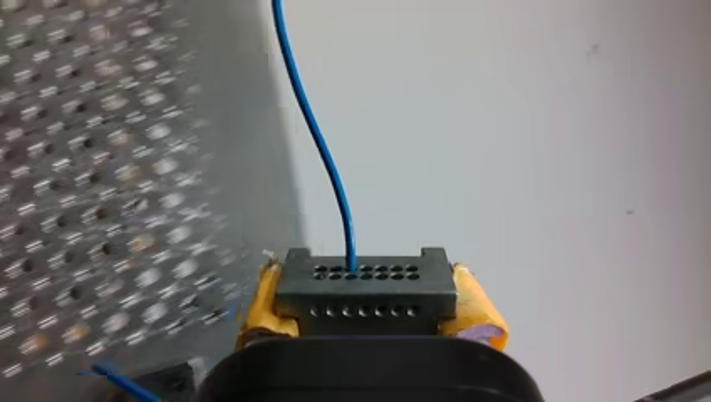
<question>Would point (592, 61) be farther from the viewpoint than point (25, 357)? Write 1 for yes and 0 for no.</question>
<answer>1</answer>
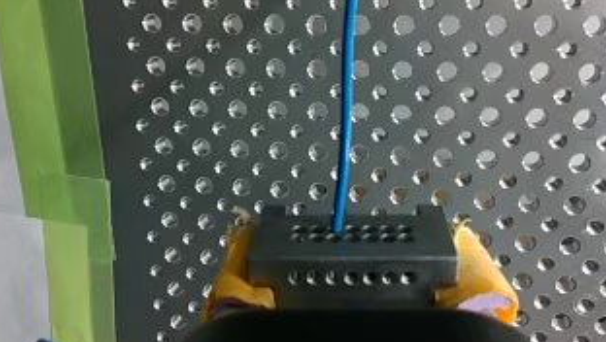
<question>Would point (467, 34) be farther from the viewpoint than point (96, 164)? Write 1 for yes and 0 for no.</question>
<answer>0</answer>
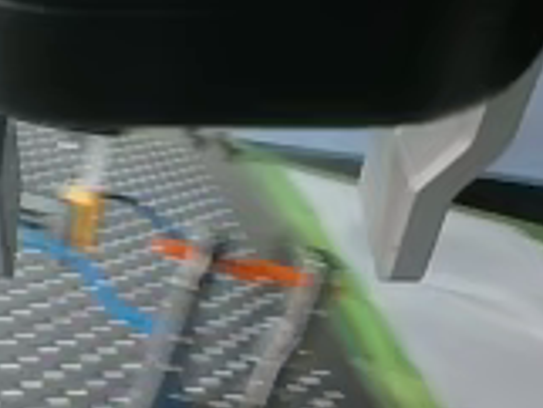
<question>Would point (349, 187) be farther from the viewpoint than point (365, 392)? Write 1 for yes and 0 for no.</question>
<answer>1</answer>
